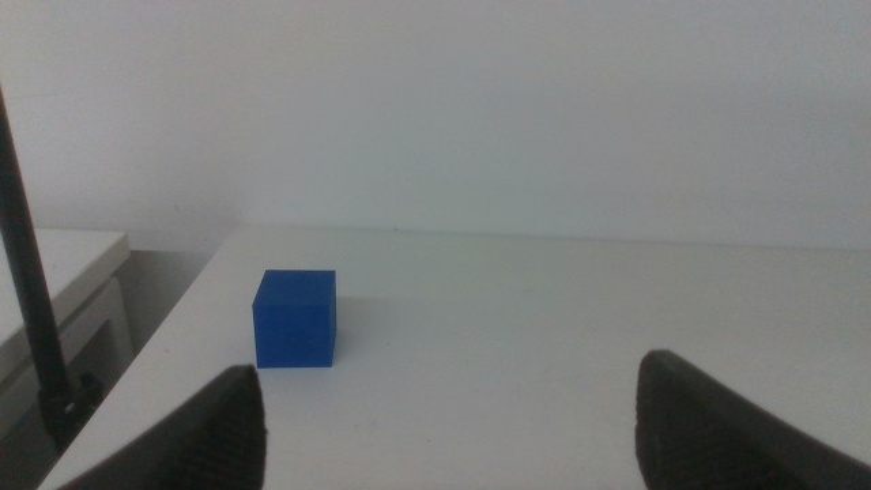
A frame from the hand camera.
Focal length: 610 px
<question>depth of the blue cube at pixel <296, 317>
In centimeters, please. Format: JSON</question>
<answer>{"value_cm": 41.8}</answer>
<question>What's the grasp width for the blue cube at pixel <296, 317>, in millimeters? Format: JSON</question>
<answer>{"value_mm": 55}</answer>
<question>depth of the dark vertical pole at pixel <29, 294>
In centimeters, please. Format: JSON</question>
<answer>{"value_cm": 44.1}</answer>
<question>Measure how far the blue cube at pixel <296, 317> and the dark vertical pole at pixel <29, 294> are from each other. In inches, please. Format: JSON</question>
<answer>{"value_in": 7.8}</answer>
